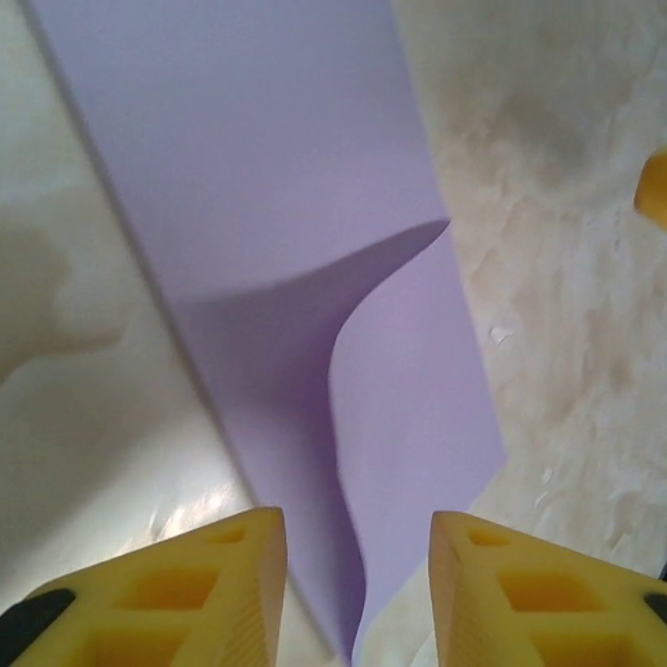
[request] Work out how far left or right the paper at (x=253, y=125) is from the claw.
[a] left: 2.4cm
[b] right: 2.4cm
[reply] a
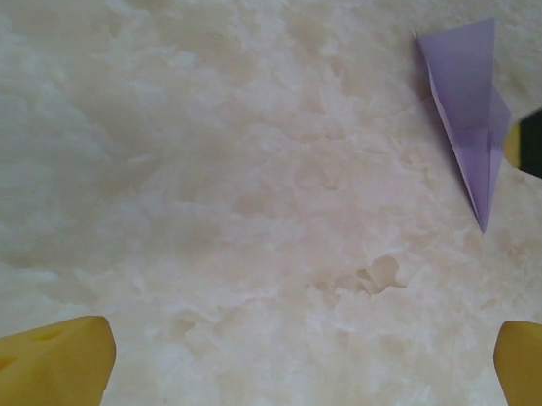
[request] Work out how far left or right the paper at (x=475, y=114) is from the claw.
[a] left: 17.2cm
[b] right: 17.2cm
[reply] b
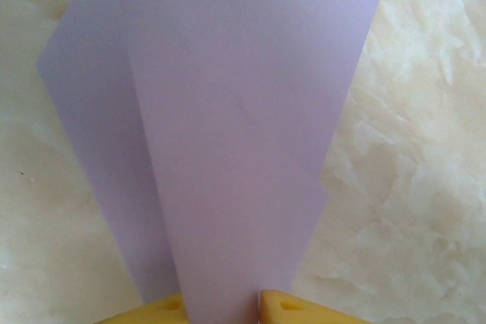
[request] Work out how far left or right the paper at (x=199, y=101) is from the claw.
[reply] left: 1.1cm
